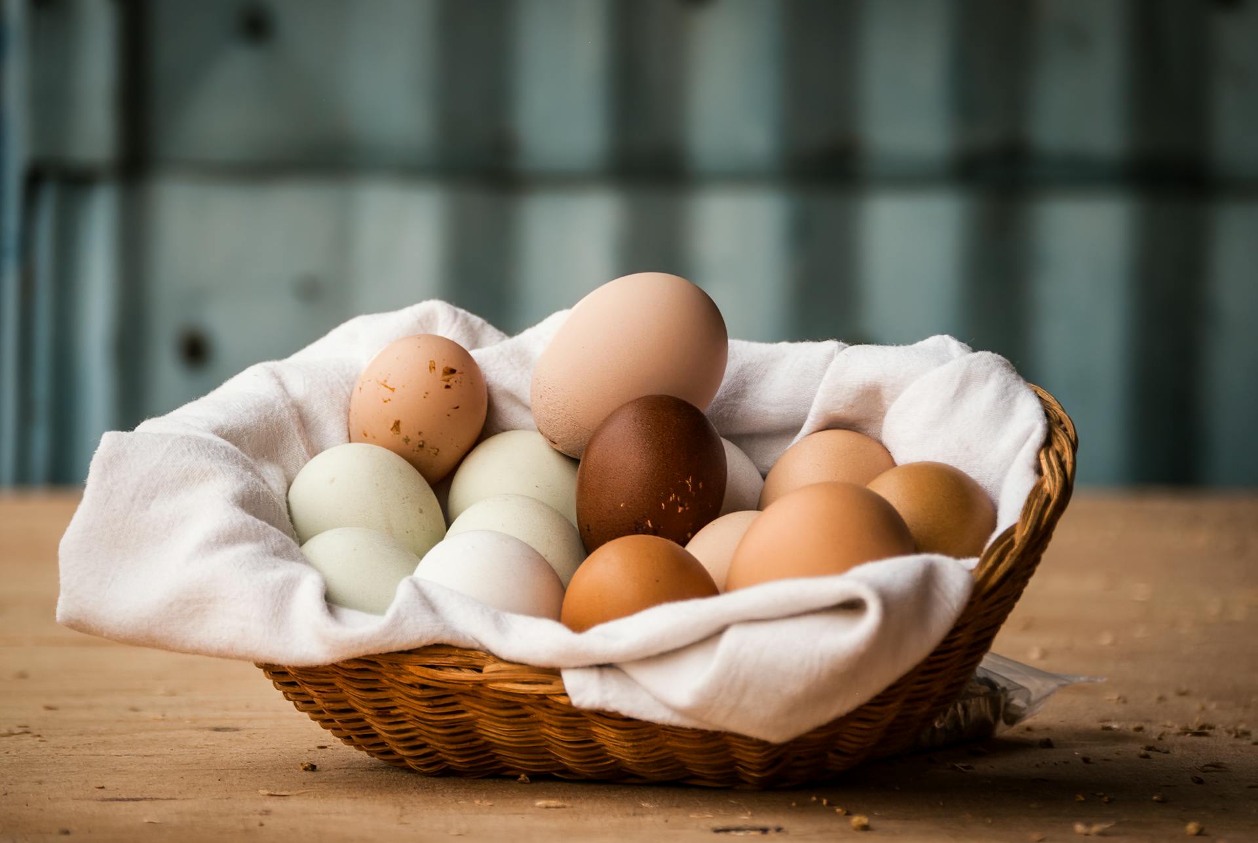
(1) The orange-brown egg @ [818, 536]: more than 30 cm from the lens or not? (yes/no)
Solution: Yes
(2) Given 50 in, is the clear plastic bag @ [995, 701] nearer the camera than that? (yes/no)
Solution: Yes
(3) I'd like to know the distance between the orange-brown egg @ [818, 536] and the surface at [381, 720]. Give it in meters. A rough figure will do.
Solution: 0.14 m
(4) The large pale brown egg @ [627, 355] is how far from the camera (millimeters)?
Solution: 603 mm
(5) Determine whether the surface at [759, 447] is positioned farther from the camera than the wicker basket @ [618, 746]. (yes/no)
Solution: Yes
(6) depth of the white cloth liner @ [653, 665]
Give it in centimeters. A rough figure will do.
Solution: 49 cm
